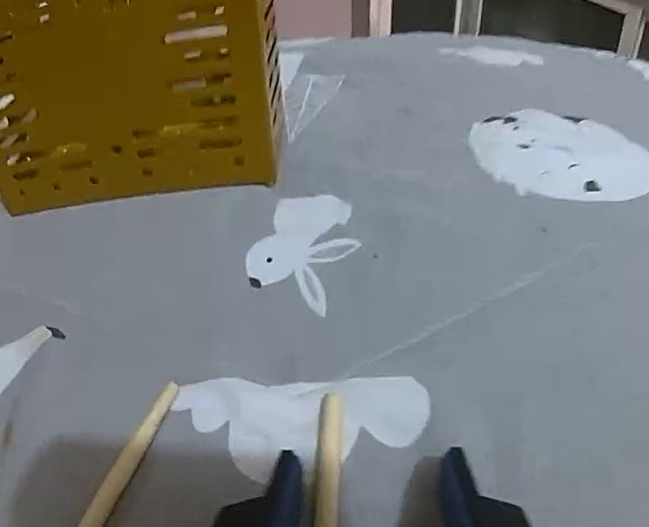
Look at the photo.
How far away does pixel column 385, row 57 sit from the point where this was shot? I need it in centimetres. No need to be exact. 33 centimetres.
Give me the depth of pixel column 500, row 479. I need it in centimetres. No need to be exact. 12 centimetres.
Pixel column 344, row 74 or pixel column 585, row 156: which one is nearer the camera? Pixel column 585, row 156.
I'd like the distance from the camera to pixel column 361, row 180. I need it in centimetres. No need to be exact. 22 centimetres.
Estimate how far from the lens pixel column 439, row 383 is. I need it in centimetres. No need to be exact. 14 centimetres.
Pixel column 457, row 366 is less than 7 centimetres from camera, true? No.
